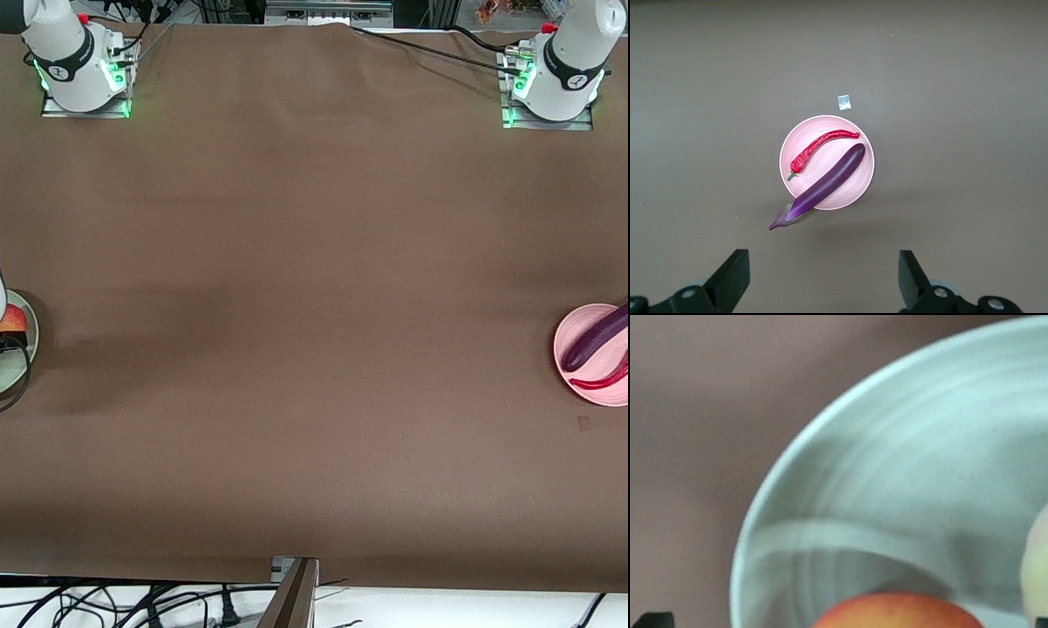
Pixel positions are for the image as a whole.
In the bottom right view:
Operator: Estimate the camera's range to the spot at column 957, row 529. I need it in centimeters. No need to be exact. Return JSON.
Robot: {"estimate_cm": 21}
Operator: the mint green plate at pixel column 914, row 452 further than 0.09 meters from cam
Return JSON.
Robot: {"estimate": true}
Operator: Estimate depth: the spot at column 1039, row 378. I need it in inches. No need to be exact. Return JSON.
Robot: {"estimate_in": 7}
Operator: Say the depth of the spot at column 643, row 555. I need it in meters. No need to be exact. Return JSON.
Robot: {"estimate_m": 0.24}
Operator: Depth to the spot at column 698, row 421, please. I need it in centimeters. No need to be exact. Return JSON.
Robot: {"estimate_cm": 21}
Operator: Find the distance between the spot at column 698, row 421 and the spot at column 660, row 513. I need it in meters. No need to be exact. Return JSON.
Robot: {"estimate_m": 0.04}
